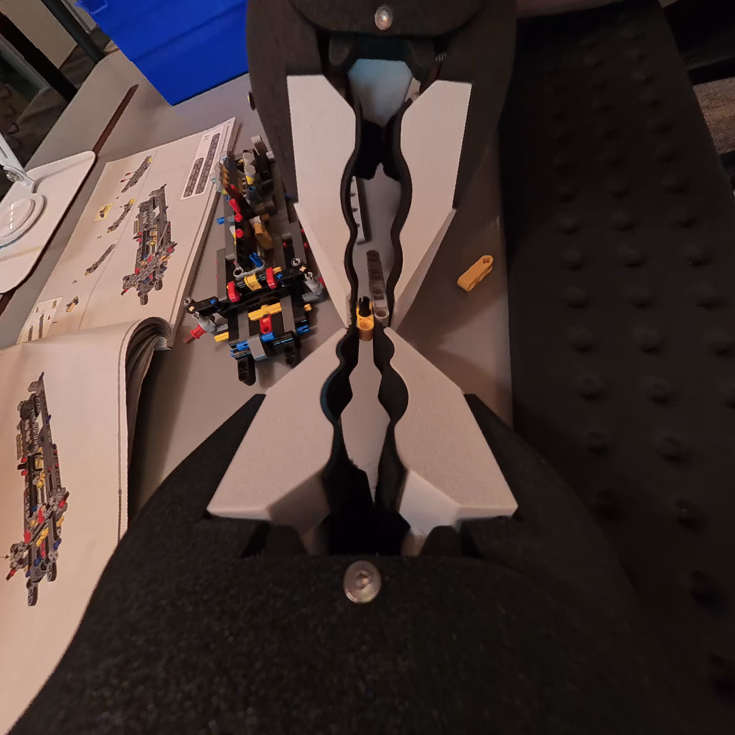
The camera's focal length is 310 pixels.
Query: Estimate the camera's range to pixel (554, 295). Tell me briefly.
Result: Depth: 14.7 cm.
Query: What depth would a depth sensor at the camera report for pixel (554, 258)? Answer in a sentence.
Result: The depth is 15.4 cm.
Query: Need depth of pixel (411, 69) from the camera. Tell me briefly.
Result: Depth: 11.6 cm.
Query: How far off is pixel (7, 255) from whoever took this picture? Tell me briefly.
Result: 37.3 cm from the camera.
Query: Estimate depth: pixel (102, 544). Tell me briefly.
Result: Approximately 18.6 cm.
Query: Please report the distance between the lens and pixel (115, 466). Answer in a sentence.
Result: It's roughly 19.2 cm from the lens.
